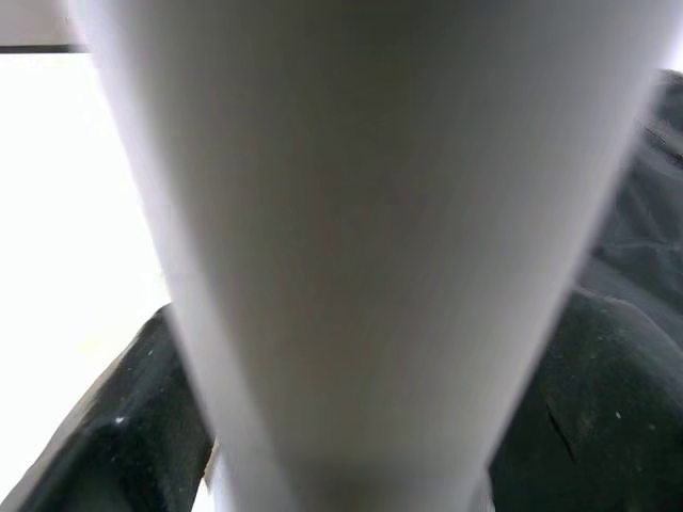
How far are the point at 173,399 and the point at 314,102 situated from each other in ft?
0.147

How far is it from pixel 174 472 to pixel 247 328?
2.3 cm

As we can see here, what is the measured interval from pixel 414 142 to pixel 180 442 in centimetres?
5.3

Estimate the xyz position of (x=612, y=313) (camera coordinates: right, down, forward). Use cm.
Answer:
(3.9, 0.9, 6.2)

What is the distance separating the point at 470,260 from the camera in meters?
0.054

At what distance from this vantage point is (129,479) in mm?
56

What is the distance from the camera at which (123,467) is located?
0.179 feet

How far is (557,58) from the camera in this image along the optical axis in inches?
1.94

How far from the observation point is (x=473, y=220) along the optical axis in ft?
0.171

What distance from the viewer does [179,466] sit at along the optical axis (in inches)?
2.47

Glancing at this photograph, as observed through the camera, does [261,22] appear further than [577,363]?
No

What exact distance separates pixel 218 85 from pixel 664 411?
2.61 inches

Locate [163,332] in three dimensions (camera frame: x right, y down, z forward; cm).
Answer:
(-2.6, 1.2, 6.4)

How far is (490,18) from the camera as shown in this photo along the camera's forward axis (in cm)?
4.5

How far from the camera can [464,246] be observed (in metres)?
0.053

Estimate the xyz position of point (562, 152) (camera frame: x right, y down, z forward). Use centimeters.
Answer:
(2.8, -1.2, 5.4)

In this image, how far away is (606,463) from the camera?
61 mm

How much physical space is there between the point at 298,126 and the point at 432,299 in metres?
0.027
